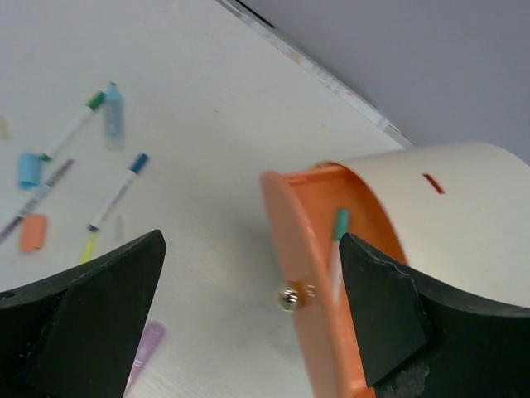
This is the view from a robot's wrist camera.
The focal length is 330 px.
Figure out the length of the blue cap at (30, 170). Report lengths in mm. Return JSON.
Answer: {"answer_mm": 43}
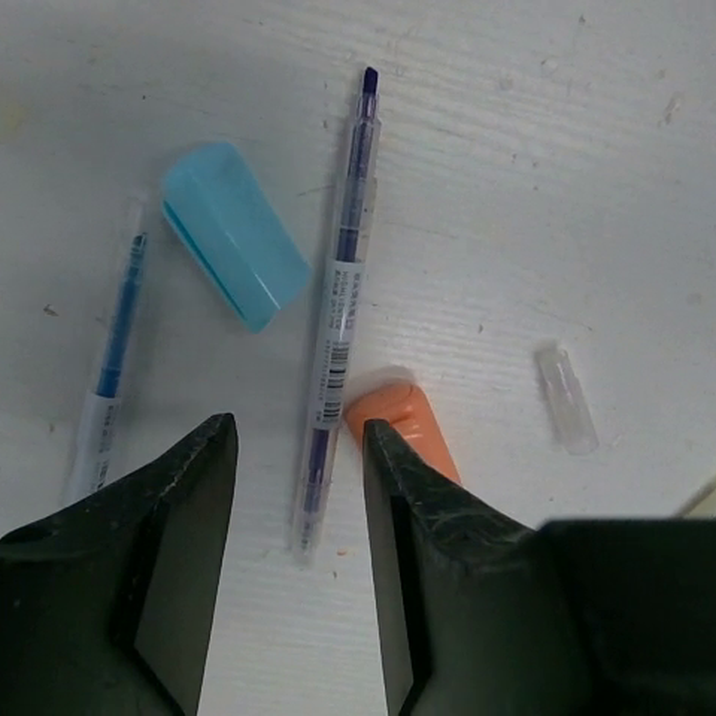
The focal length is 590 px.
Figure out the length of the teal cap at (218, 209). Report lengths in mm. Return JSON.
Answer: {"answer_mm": 41}
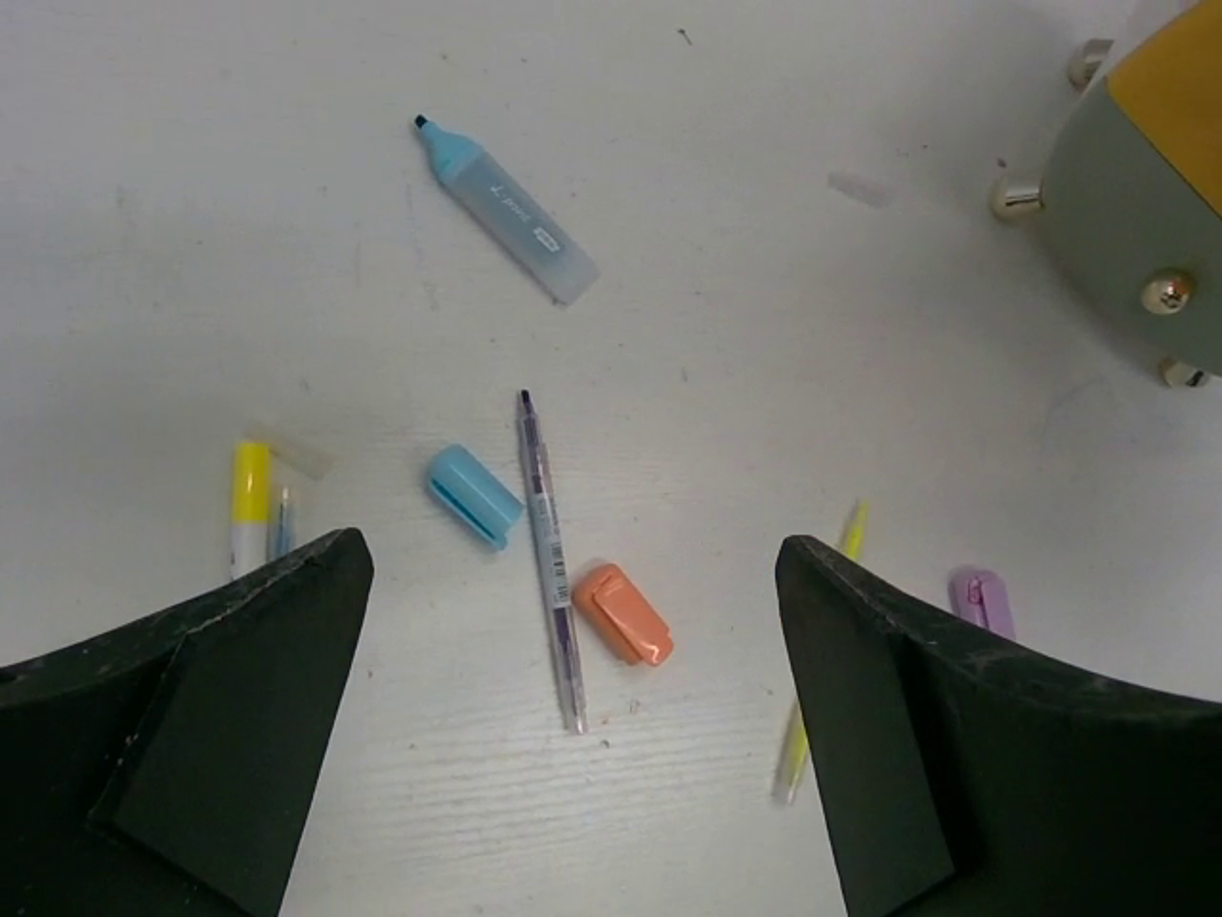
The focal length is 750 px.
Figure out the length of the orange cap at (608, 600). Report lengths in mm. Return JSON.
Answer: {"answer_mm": 47}
